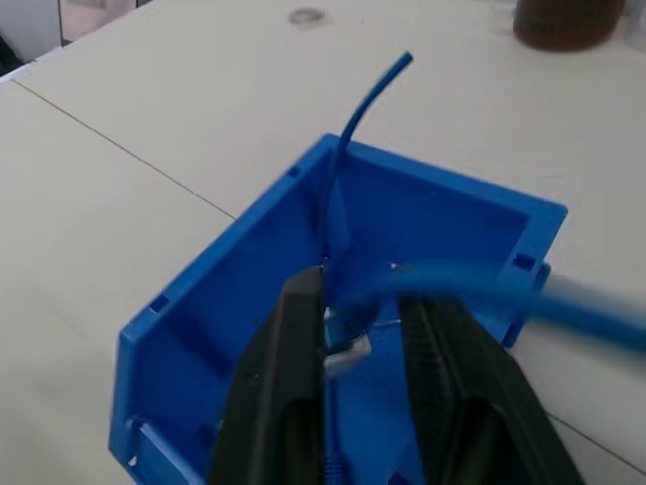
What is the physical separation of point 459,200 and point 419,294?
0.385ft

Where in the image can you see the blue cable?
(473, 283)

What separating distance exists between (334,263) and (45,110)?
46.5cm

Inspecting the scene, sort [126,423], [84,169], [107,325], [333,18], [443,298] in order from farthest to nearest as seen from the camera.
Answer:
[333,18] → [84,169] → [107,325] → [126,423] → [443,298]

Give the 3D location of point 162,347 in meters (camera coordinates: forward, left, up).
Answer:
(0.168, 0.066, -0.044)

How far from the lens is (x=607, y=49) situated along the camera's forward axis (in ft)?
1.283

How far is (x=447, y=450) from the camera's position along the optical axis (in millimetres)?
65

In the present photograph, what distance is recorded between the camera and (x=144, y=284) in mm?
285

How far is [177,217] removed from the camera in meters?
0.327

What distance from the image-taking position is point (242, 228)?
7.43 inches

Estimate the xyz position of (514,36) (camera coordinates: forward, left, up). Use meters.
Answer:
(0.426, -0.213, 0.223)

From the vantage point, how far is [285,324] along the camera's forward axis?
0.230 ft

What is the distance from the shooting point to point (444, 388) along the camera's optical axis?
0.063 m

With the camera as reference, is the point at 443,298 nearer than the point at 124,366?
Yes

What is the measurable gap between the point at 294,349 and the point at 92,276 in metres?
0.287

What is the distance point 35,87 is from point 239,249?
1.791ft

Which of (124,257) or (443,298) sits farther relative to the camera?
(124,257)

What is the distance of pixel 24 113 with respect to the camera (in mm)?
497
